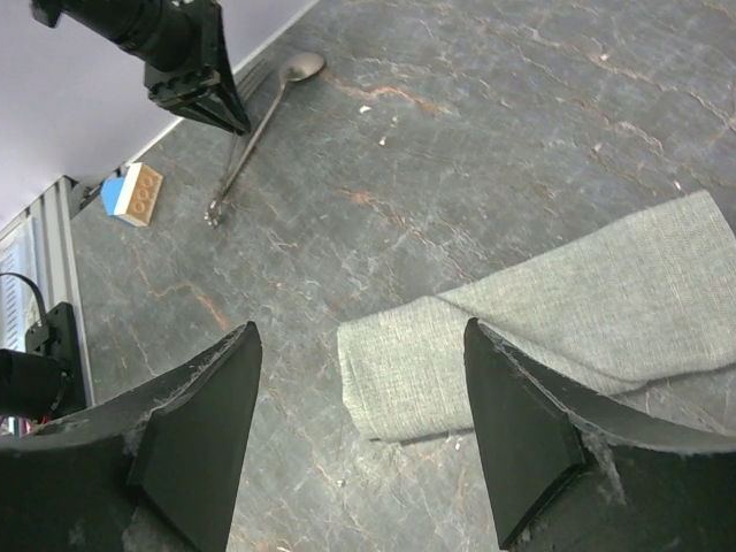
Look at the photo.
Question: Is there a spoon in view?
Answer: Yes, a metal spoon is lying on the surface.

Question: Between point (x=229, y=468) and point (x=13, y=418), how much farther out is the latter in millimetres? Just the number.
Answer: 366

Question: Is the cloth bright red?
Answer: No, the cloth is a grayish color.

Question: For point (x=372, y=35) and point (x=397, y=504), which is farther from the camera?
Answer: point (x=372, y=35)

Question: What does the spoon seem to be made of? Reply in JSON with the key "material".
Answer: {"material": "metal"}

Question: Answer this for the image: point (x=515, y=79) closer to the camera than point (x=554, y=357)?
Answer: No

Question: What distance separates the blue-and-tan block @ (x=135, y=192) from the camera in millimetres? Just the number.
Answer: 541

